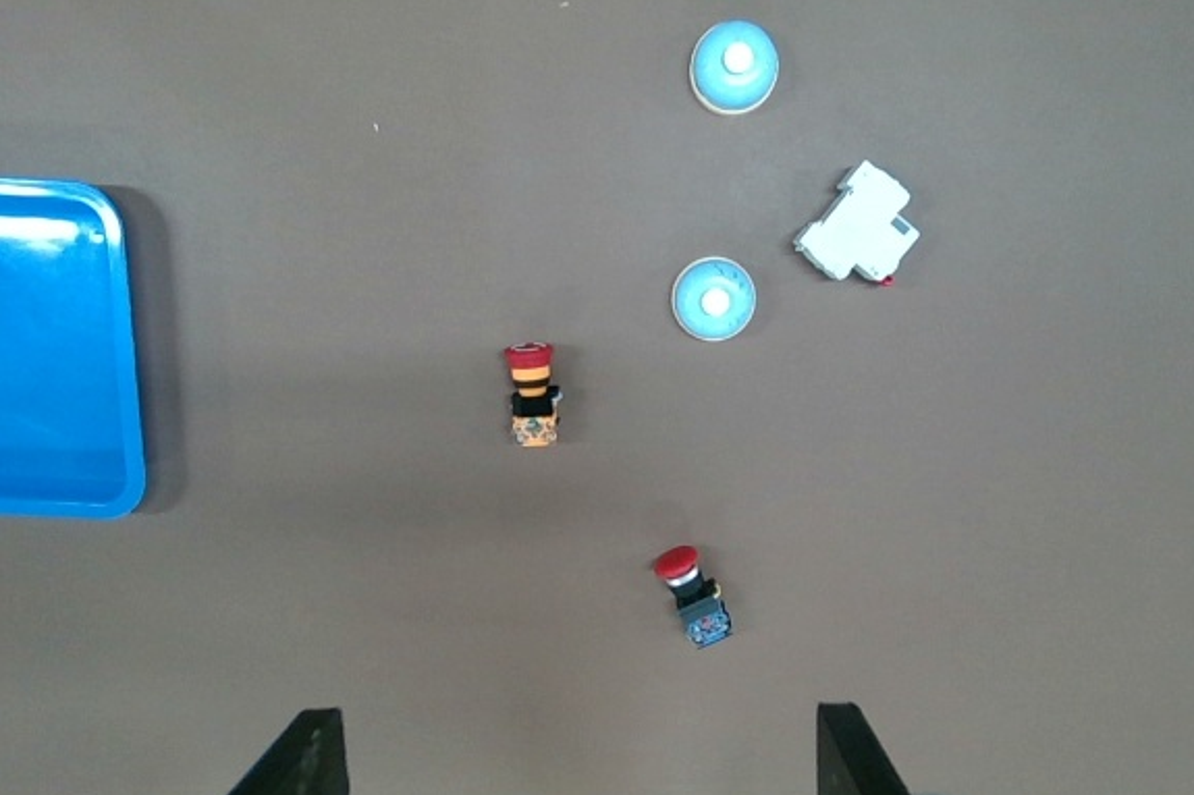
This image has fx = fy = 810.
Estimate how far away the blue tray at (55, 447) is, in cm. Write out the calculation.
True span ≈ 26.0 cm
Edge pixels: (55, 183), (55, 515)
Span in pixels = 515 - 183 = 332 px
Distance from the camera = focal length × true span / span in pixels = 810 × 26.0 / 332 = 63.4 cm
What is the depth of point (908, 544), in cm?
66.5
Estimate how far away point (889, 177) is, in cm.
57.3
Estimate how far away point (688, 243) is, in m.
0.620
